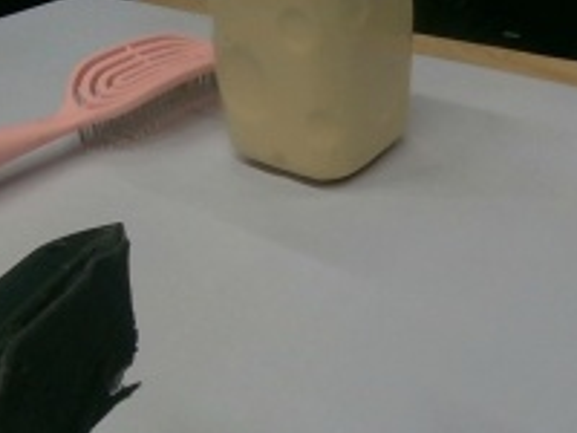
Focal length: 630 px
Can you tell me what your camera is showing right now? I see a pink hairbrush and a cream-coloured container with rounded corners on a pale surface, with a dark gripper finger at the lower left.
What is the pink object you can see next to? It is next to the cream-coloured container.
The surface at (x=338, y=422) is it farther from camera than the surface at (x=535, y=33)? no
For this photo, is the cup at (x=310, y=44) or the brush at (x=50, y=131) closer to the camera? the cup
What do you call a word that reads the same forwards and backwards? A palindrome
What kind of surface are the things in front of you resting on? A plain, pale tabletop
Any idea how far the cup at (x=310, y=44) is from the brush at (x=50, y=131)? ~16 cm
